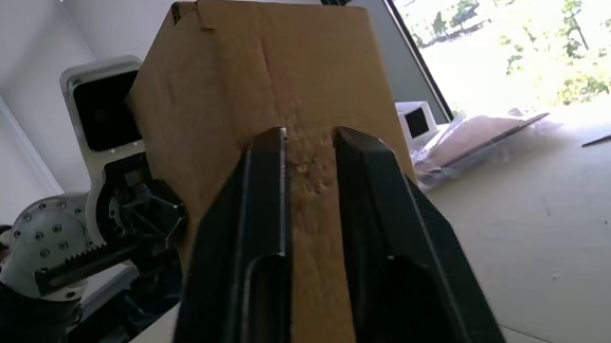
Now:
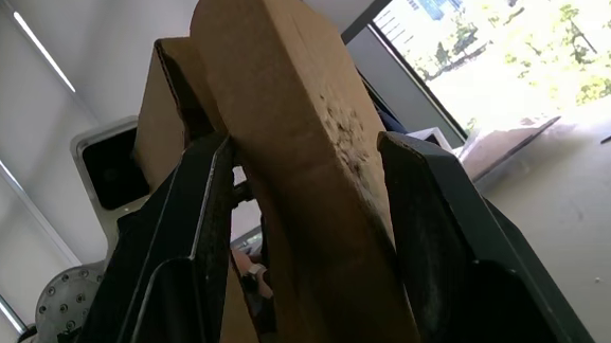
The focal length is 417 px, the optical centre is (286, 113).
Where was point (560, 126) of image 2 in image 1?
[547, 122]
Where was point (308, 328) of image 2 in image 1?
moved
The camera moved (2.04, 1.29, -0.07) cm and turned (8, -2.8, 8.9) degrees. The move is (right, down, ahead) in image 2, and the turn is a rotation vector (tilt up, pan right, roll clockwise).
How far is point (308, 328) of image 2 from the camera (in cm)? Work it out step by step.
Match in image 1: it moved, so can't triangulate
Depth ≈ 9.5 cm
